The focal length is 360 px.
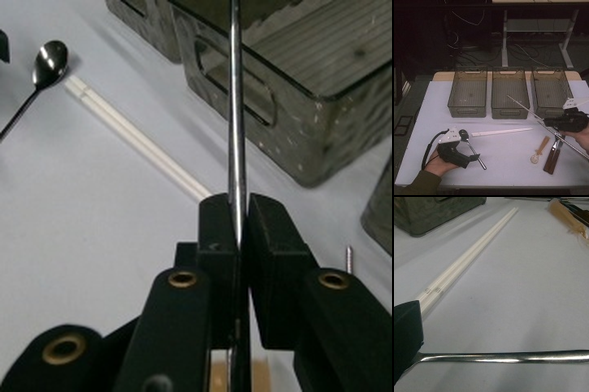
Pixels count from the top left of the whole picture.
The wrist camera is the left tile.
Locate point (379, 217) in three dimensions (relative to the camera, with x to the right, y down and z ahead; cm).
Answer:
(9.6, 1.2, 18.3)

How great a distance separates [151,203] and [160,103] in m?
0.099

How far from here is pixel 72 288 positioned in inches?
8.57

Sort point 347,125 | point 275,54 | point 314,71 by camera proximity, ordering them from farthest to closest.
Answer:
point 275,54 → point 314,71 → point 347,125

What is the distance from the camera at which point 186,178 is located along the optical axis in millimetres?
249

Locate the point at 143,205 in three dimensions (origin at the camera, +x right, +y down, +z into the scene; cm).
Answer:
(-3.6, 0.6, 24.3)

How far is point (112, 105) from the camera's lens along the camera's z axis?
0.307 meters

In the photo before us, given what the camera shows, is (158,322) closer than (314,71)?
Yes

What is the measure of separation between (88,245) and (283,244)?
18.2 cm

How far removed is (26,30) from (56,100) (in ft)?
0.482

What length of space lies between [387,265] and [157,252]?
132 millimetres

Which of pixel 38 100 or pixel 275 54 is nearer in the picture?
pixel 275 54

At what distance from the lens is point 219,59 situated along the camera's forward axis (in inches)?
9.10

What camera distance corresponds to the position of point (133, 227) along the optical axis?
0.234 meters

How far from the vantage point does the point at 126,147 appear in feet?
0.906

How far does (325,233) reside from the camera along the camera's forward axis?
0.209m

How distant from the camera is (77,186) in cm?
26.3
